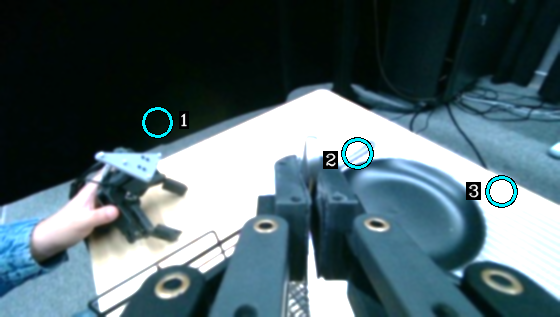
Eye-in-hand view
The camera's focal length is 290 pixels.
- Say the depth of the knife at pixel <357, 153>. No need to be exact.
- 0.53 m
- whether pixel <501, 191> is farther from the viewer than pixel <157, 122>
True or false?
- false
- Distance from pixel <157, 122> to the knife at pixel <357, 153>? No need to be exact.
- 0.97 m
